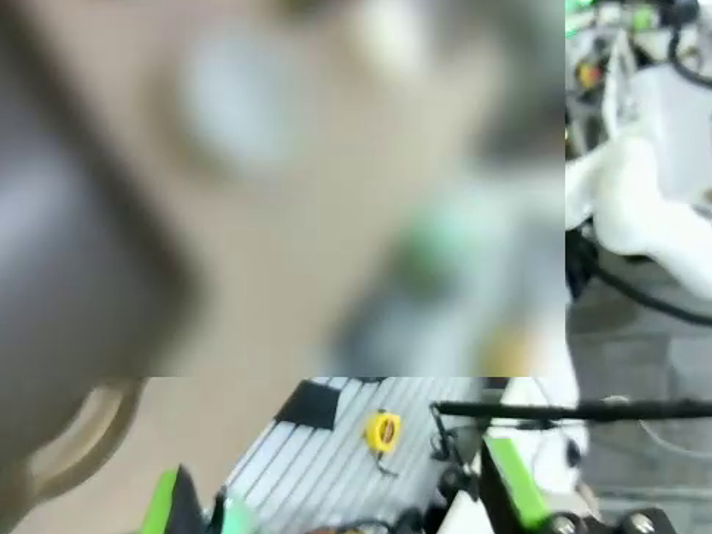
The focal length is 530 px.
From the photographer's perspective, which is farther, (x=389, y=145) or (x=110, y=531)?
(x=389, y=145)

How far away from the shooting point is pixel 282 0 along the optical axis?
49.8 centimetres

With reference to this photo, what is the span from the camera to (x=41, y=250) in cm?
29.9

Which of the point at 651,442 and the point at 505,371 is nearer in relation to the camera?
the point at 505,371

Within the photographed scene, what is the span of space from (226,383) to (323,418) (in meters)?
0.278

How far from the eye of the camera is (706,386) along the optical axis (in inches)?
106.00

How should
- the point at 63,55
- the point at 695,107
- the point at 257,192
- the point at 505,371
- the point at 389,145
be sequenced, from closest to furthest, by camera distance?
the point at 63,55 < the point at 257,192 < the point at 389,145 < the point at 505,371 < the point at 695,107

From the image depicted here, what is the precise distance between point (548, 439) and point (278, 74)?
1.090 m

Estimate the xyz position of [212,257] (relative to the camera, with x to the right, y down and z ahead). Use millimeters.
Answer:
(-116, -8, 421)

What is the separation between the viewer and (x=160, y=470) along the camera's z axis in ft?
1.208

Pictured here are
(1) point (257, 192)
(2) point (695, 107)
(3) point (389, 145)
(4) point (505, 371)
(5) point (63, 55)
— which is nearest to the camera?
(5) point (63, 55)

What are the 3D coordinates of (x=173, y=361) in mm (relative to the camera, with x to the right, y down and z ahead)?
(-138, 73, 387)

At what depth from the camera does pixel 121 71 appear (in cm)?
35.8

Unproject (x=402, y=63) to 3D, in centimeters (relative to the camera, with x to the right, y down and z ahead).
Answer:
(6.3, -25.9, 64.6)

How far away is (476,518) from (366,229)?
0.675 meters

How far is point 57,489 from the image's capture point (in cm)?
27.3

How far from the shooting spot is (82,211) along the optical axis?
0.322 metres

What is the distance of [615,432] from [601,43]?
79.74 inches

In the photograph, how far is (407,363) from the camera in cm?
86.2

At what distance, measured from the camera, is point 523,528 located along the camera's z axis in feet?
0.313

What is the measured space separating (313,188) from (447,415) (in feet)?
1.586

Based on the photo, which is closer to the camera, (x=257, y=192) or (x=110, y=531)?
(x=110, y=531)

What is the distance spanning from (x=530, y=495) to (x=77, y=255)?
0.314 m
